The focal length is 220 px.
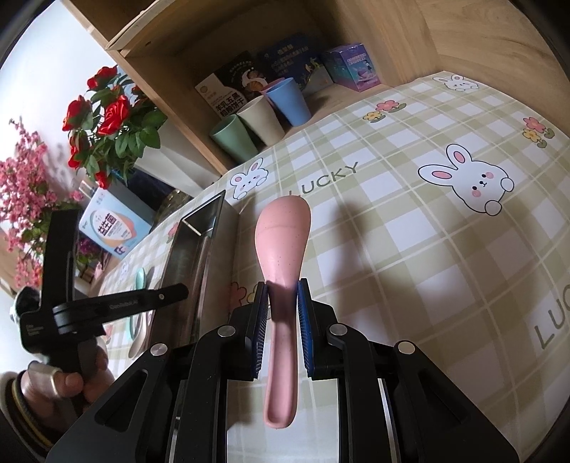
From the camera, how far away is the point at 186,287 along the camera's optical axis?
0.740ft

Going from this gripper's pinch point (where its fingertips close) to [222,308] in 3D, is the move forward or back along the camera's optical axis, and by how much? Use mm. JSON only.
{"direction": "forward", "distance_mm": 72}

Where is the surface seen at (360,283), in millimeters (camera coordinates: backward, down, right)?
(-156, 35, 60)

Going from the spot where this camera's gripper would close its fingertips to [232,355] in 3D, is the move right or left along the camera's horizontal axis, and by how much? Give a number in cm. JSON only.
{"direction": "left", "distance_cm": 1.9}

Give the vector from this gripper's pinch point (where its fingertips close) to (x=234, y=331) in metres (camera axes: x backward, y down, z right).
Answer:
(0.051, 0.000, -0.019)

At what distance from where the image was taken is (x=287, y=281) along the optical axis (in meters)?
0.12

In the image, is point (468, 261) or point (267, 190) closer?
point (468, 261)

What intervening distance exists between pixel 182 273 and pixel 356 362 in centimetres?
26.5

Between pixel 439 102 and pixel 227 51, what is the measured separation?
0.61 meters

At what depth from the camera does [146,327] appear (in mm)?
268

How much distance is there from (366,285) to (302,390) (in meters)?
0.09

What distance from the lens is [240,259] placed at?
250mm

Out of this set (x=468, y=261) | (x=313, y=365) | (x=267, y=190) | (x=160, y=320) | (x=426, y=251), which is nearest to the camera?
(x=313, y=365)

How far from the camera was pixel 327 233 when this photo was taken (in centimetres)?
20.3

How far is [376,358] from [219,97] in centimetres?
62.3

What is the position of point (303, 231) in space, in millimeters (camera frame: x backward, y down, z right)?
(-131, -3, 13)

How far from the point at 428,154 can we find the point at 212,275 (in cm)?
25.7

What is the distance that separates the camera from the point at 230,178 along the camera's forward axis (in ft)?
1.34

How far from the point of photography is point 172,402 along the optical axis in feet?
0.16

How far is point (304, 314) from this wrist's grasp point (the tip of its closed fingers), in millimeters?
37

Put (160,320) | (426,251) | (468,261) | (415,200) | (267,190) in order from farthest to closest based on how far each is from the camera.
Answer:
(267,190) > (160,320) > (415,200) > (426,251) > (468,261)

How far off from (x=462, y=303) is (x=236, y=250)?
9.36 inches

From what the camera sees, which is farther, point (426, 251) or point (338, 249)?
point (338, 249)

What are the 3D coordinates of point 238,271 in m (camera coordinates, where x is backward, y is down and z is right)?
(-0.238, 0.039, -0.046)

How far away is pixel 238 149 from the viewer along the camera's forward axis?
43.6 cm

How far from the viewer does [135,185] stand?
2.061ft

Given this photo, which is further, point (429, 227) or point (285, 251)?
point (429, 227)
